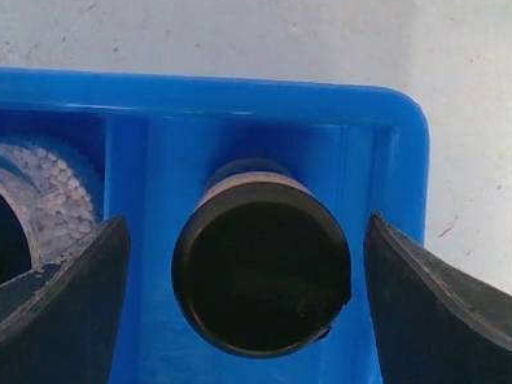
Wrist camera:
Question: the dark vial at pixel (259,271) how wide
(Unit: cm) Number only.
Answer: 4.0

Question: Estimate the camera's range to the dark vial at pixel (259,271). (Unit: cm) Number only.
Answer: 12.4

